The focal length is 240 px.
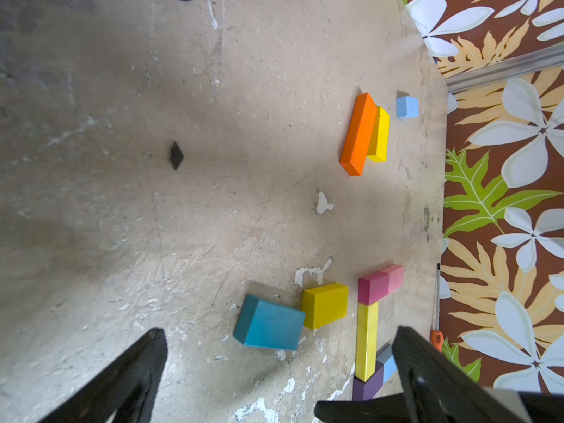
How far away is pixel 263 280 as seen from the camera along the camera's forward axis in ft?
0.63

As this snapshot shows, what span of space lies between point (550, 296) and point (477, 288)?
0.428 ft

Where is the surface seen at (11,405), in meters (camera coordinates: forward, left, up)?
(0.098, 0.110, -0.074)

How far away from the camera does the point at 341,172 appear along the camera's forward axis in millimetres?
267

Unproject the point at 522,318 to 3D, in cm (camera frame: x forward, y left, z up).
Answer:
(56.2, -57.3, -23.9)

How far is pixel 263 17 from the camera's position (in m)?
0.18

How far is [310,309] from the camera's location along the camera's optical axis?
218 millimetres

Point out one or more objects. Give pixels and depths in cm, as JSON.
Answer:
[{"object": "yellow strip", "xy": [367, 341], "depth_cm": 29.8}]

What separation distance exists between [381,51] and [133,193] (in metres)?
0.36

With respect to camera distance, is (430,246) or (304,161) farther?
(430,246)

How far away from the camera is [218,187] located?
15.9 cm

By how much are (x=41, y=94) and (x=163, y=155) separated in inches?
2.02

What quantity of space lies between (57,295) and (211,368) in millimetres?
100

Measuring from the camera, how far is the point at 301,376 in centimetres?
23.0

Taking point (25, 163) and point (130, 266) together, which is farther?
point (130, 266)

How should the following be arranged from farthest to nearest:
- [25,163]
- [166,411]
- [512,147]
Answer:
[512,147] > [166,411] > [25,163]

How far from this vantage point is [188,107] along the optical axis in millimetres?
143

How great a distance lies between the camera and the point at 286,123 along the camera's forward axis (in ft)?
0.67
